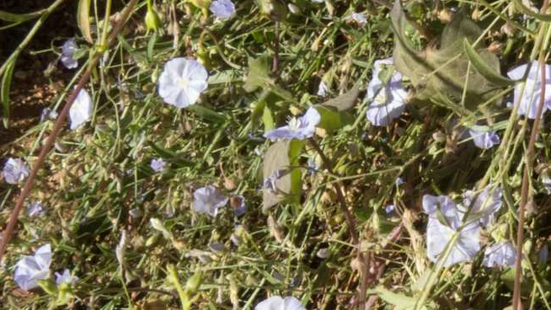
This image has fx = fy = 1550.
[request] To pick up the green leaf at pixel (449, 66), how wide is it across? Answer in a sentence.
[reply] I'd put it at 3.1 cm.
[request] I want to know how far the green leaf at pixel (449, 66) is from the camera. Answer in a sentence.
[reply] Its depth is about 51.5 cm.
